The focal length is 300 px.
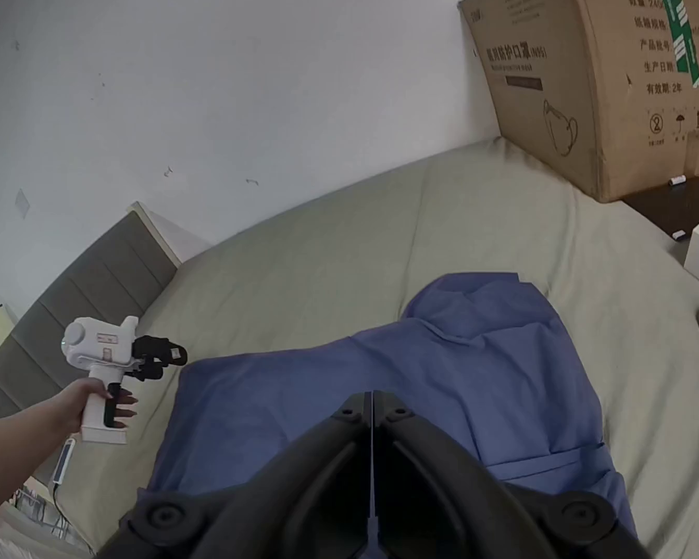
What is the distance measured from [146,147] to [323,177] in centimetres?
80.5

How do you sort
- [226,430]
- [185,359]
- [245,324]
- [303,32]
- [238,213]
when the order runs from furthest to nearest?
[238,213] > [303,32] > [245,324] > [185,359] > [226,430]

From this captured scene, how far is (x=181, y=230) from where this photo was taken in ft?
4.063

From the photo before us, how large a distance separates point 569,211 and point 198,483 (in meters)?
0.743

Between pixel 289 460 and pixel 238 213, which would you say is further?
pixel 238 213

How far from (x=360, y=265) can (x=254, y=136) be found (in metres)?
0.736

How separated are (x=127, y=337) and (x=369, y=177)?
886 millimetres

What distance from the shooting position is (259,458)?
0.326m

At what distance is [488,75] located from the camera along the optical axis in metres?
0.739

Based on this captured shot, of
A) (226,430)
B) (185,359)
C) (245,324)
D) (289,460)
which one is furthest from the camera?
(245,324)

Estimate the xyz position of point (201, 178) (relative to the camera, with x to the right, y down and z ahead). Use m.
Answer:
(-0.613, -0.409, 1.081)

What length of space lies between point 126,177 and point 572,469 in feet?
5.442

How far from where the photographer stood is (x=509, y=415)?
243 millimetres

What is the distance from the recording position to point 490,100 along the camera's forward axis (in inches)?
32.29

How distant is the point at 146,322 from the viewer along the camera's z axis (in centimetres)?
92.3

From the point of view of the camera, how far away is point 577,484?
0.161 metres

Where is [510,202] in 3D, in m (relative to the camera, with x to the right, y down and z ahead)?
(0.327, -0.156, 0.529)

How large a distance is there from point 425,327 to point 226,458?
32.8 cm

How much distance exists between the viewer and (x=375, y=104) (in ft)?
2.889

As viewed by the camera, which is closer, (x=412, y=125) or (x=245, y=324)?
(x=245, y=324)

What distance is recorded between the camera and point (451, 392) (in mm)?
289

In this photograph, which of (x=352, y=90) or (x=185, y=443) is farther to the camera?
(x=352, y=90)

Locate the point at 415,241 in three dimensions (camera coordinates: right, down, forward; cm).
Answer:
(12.9, -7.5, 56.5)
